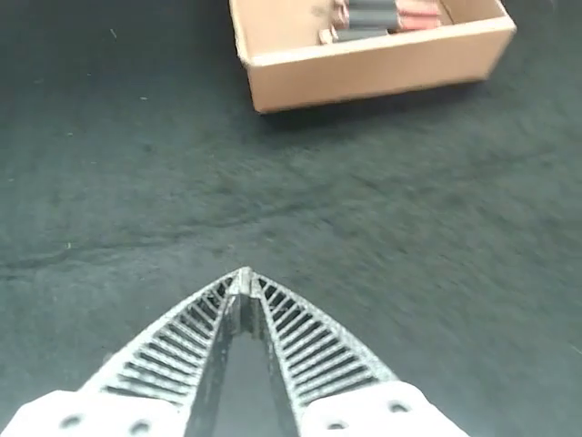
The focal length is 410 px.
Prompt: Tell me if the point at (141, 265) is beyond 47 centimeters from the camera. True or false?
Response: False

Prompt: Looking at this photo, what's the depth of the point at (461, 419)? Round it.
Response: ~17 centimeters

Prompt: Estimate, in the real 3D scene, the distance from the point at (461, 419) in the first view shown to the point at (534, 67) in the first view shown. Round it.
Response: ~21 centimeters

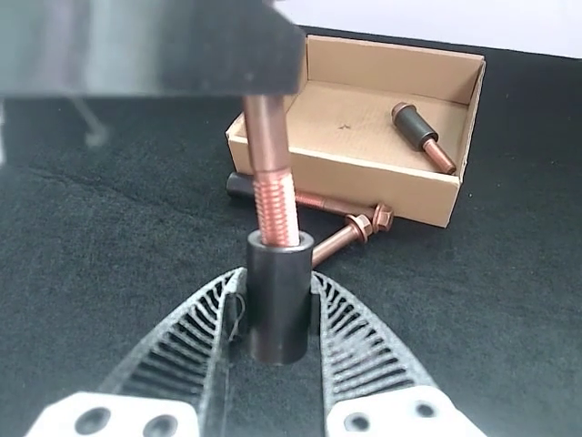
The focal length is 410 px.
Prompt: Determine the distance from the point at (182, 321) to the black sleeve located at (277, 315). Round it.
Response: ~3 centimeters

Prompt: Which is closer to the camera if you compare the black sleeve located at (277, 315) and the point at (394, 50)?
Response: The black sleeve located at (277, 315)

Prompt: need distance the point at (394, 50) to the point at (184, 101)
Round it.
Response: ~20 centimeters

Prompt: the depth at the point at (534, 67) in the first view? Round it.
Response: ~25 centimeters

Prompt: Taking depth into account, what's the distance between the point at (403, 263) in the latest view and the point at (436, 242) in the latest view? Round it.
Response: ~3 centimeters

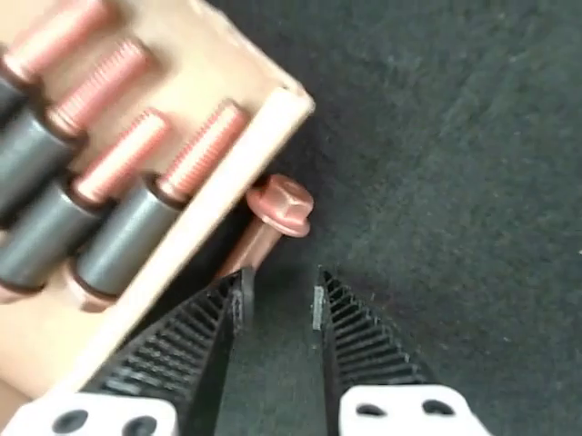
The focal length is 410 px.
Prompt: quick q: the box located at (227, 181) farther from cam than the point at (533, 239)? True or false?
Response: False

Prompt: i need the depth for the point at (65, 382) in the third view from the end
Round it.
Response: ~18 centimeters

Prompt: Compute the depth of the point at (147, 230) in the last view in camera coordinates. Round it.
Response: ~12 centimeters

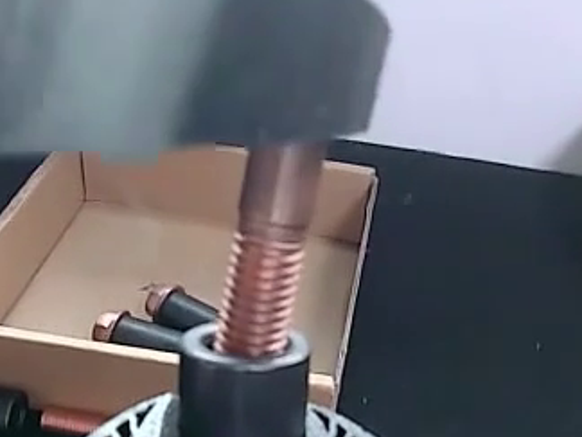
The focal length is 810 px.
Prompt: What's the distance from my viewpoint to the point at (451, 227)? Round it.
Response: ~45 centimeters

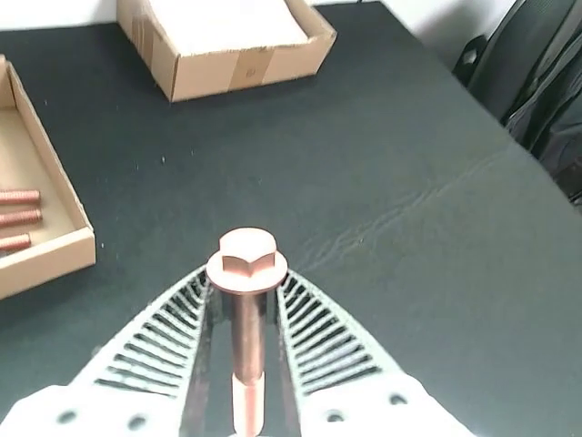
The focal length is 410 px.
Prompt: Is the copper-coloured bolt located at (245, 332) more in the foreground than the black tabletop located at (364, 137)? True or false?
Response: True

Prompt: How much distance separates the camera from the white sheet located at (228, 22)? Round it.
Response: ~44 centimeters

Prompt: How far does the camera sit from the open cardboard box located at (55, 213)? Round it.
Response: ~29 centimeters

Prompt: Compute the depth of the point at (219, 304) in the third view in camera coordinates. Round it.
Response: ~11 centimeters

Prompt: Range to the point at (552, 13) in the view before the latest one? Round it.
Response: ~47 centimeters

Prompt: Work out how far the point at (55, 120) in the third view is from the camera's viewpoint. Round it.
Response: ~12 centimeters

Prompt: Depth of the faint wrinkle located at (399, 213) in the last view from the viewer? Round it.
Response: ~41 centimeters

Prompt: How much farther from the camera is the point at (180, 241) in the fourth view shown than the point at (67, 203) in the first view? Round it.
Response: 20 centimeters

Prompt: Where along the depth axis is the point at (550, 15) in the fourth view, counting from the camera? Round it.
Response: ~47 centimeters

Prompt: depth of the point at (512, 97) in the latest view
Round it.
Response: ~81 centimeters

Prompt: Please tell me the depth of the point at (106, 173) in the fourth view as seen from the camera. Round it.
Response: ~43 centimeters

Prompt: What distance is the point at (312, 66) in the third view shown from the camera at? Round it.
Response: ~11 centimeters

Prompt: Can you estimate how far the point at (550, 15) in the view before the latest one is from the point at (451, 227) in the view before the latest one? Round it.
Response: ~13 centimeters

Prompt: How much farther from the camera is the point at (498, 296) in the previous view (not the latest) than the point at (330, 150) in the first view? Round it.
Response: 17 centimeters

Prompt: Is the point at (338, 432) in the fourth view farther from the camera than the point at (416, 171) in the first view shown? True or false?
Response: False

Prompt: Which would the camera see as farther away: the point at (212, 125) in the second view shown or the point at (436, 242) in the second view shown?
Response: The point at (212, 125) in the second view shown

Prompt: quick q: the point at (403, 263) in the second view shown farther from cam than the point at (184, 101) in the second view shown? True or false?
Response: False

